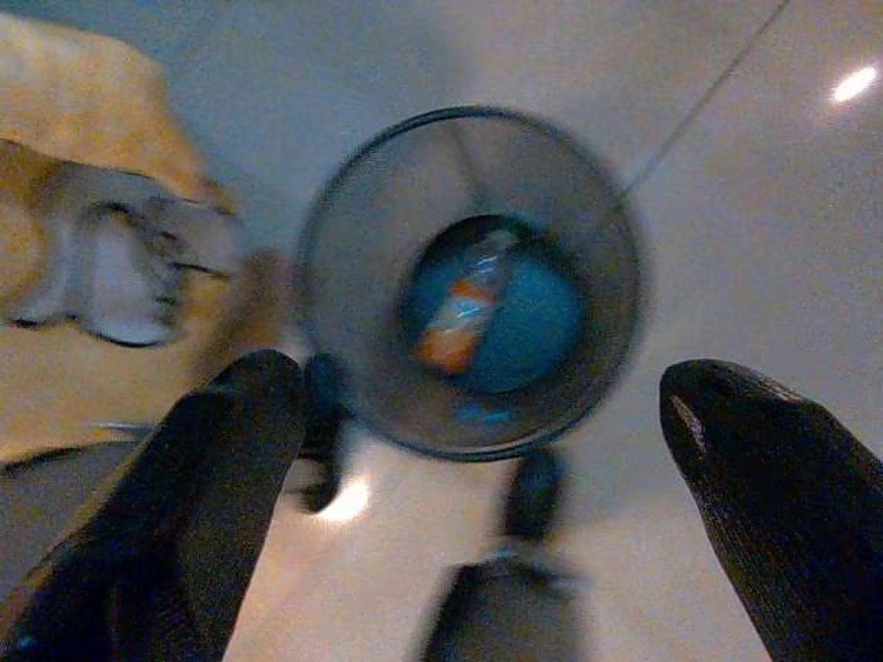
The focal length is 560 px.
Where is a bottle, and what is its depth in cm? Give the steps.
Position in the image: (449, 341)
Edges: (437, 367), (507, 227)
Apparent size = √((507 − 437)² + (367 − 227)²) = 157 px
True size ≈ 16.9 cm
Depth = focal length × true size / apparent size = 560 × 16.9 / 157 = 60.3 cm
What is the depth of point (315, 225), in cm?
41.3
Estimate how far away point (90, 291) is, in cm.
38.8
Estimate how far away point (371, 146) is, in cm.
40.5
